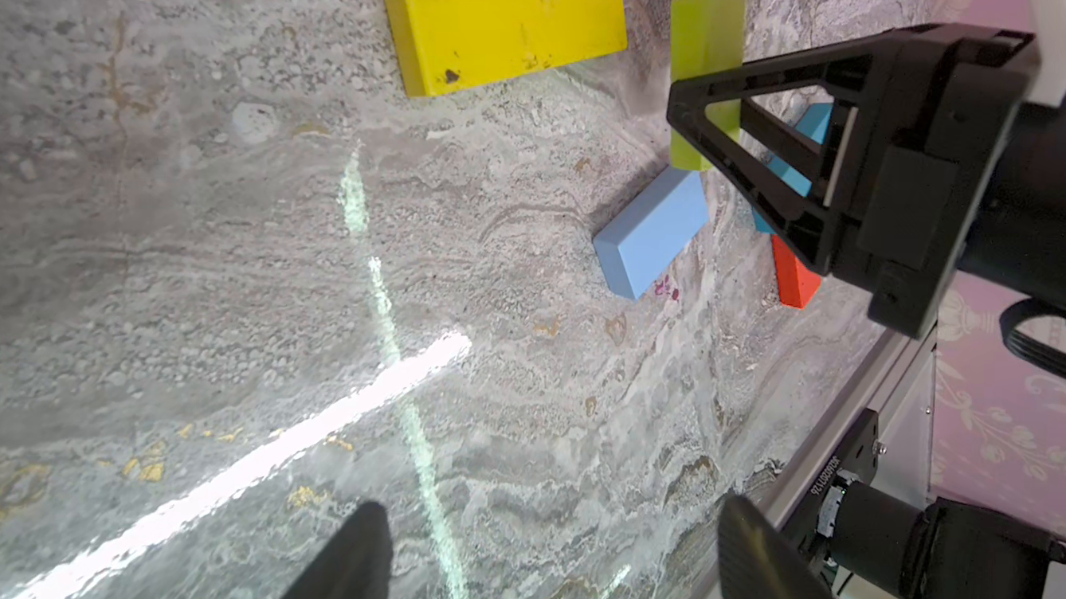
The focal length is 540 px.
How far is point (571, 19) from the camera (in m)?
0.187
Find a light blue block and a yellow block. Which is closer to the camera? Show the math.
Light blue block: at (665, 216), depth ≈ 23.5 cm
Yellow block: at (479, 30), depth ≈ 16.3 cm
Compare the depths: 16.3 < 23.5
Closer to the camera: yellow block
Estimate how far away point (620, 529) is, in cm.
26.7
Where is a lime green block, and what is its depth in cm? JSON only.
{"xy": [707, 26], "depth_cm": 19.0}
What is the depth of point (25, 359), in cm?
11.5
